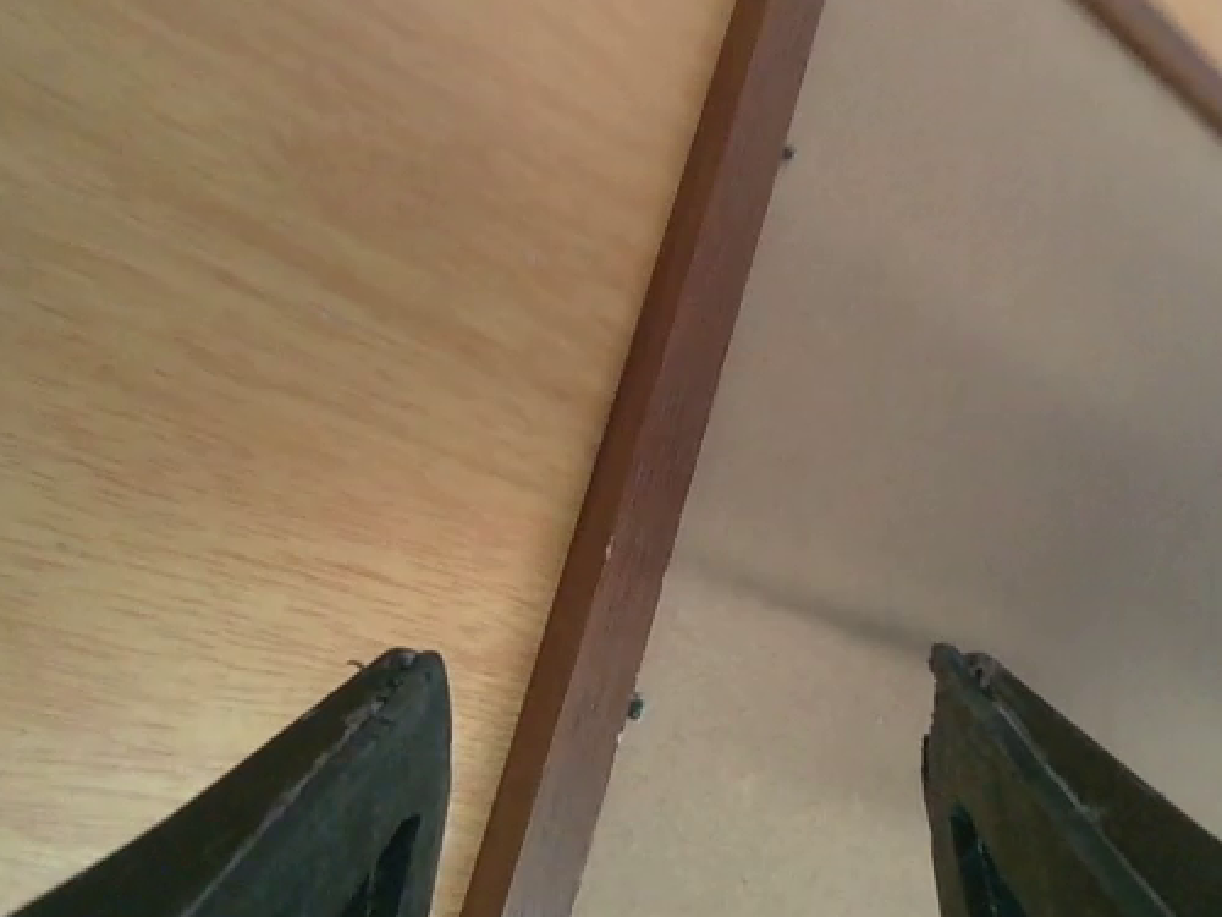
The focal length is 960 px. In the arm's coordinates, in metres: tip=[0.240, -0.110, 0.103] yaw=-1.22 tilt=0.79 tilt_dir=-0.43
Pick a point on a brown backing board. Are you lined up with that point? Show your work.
Brown backing board: pixel (609, 585)
Where the gripper would land, going straight down: (376, 578)
Error right in the picture ≈ 0.045 m
Error up in the picture ≈ -0.004 m
Picture right, in the arm's axes = (cos(yaw), sin(yaw)) = (cos(-1.22), sin(-1.22)) = (0.344, -0.939)
Picture up, in the arm's axes = (-sin(yaw), cos(yaw)) = (0.939, 0.344)
Move = error right × picture right + error up × picture up = 0.045 × (0.344, -0.939) + (-0.004) × (0.939, 0.344) = (0.012, -0.044) m
New position = tip + move = (0.240, -0.110) + (0.012, -0.044) = (0.252, -0.154) m
Length of the move = √(0.012² + (-0.044)²) = 0.046 m
Lined up (within 0.02 m)? 0.046 ≥ 0.02, so no
